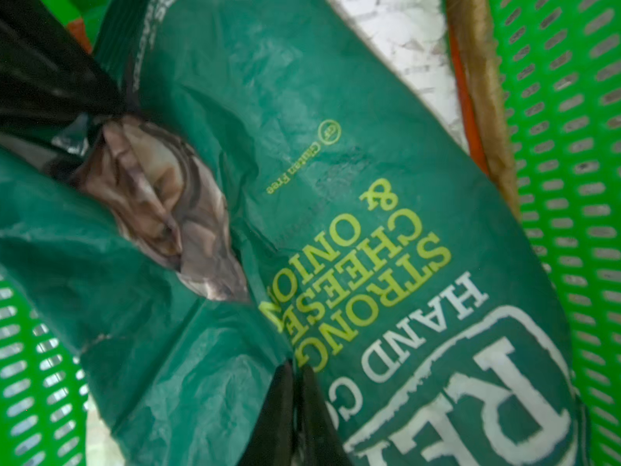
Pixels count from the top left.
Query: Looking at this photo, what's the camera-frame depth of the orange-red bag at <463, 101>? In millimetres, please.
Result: Roughly 126 millimetres.
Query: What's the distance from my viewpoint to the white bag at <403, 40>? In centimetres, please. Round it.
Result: About 12 centimetres.
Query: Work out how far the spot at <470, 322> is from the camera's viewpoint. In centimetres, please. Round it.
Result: 11 centimetres or so.
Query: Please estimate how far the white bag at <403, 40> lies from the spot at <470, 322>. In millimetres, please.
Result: roughly 121 millimetres
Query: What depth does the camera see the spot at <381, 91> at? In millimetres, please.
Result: Roughly 110 millimetres.
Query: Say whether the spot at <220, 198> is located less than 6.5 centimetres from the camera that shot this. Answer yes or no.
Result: No
